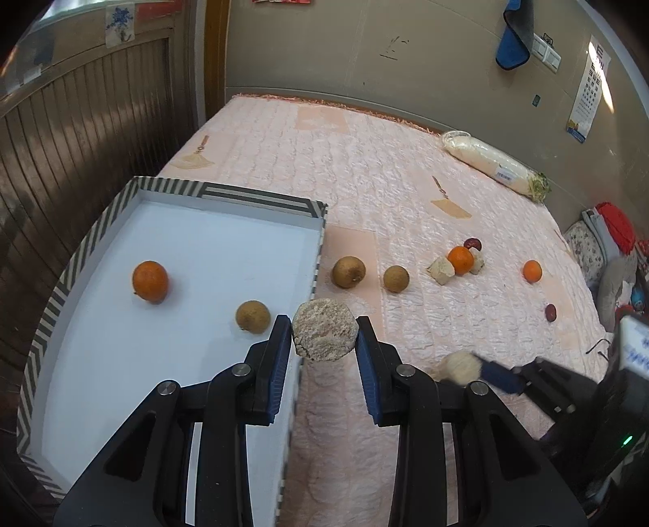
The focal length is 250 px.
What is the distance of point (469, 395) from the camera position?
0.06m

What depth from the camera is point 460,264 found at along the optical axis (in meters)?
0.25

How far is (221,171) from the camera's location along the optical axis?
295 millimetres

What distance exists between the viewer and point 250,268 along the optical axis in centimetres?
21.5

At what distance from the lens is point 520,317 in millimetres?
237

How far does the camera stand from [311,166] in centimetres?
33.1

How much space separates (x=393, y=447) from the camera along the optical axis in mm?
145

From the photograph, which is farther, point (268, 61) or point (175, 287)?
point (268, 61)

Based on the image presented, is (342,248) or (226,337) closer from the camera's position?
(226,337)

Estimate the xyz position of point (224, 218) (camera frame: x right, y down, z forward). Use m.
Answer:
(-0.100, -0.048, 0.242)

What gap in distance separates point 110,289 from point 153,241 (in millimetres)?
68

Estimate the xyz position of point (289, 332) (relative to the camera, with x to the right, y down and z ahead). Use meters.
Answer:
(-0.014, 0.030, 0.108)

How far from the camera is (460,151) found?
0.44m

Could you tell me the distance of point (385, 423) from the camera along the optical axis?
0.07 meters

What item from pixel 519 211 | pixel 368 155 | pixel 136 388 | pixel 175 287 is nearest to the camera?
pixel 136 388

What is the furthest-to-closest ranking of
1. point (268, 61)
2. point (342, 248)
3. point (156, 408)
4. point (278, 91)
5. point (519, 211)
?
point (278, 91), point (268, 61), point (519, 211), point (342, 248), point (156, 408)

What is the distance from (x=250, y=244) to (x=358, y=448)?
19.8 centimetres

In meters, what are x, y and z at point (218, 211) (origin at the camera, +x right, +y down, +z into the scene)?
(-0.109, -0.057, 0.245)

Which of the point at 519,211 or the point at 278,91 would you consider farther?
the point at 278,91

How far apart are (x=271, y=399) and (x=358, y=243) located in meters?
0.20

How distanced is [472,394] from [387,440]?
12.4cm

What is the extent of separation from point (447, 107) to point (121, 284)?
0.90 meters

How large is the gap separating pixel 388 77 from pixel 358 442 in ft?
2.67
